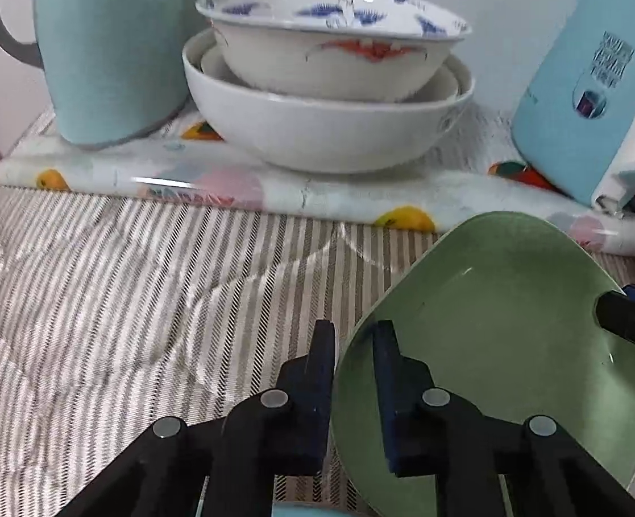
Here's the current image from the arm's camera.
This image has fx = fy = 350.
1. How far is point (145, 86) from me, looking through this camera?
8.5 inches
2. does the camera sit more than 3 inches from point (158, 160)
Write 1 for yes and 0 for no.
1
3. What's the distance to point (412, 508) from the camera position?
4.1 inches
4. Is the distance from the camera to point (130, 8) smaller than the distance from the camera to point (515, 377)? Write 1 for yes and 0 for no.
0
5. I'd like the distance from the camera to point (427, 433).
2.9 inches
